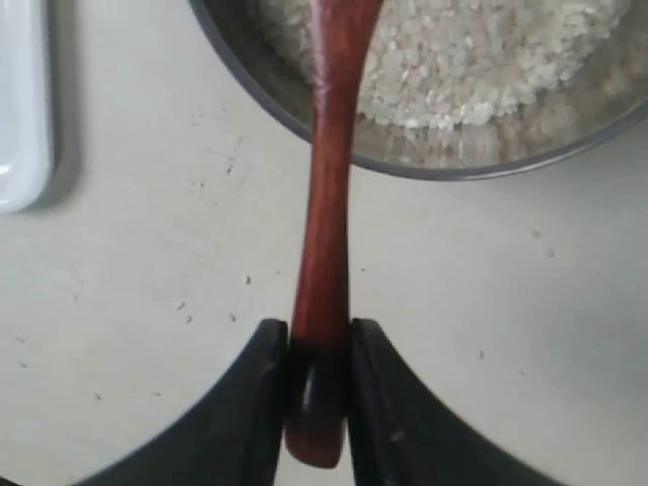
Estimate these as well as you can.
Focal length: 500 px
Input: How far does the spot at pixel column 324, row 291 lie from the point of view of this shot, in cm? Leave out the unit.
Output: 10.1
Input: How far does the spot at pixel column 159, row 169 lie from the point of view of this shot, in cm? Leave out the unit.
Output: 21.2
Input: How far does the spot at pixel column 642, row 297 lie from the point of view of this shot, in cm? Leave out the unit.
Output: 21.0
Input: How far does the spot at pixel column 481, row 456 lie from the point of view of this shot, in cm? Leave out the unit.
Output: 6.6
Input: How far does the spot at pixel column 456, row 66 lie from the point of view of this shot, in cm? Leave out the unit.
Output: 14.3
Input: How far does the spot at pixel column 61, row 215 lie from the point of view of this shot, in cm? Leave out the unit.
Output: 22.7
